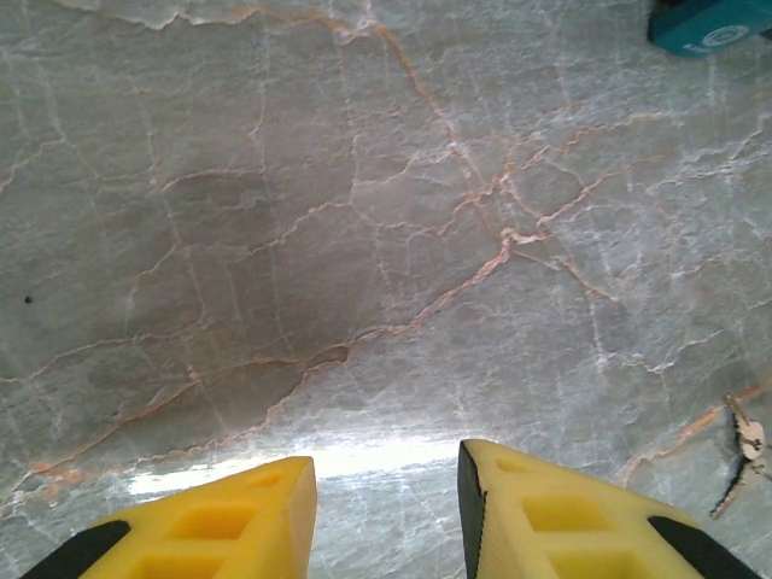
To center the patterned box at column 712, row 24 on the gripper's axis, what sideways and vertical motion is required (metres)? It's 0.087 metres right and 0.081 metres up in the gripper's frame.
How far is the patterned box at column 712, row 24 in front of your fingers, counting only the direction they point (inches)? 3.0 inches more.
